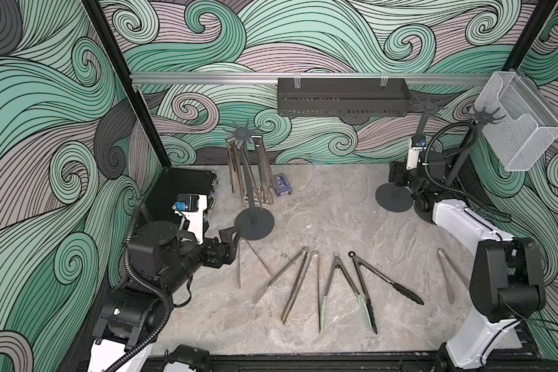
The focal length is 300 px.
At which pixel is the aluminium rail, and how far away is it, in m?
(415, 77), 0.965 m
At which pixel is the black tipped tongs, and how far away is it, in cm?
(360, 264), 95.2 cm
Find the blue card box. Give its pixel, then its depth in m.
(282, 187), 1.144 m
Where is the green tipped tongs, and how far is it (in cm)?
(337, 264), 94.9 cm
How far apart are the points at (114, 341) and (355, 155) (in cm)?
103.3
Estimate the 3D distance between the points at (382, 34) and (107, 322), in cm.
94.3
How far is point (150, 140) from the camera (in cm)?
114.3
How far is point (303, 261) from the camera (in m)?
0.957
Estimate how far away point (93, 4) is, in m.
0.797
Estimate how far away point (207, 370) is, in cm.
66.6
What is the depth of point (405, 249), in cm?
99.4
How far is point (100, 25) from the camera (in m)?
0.837
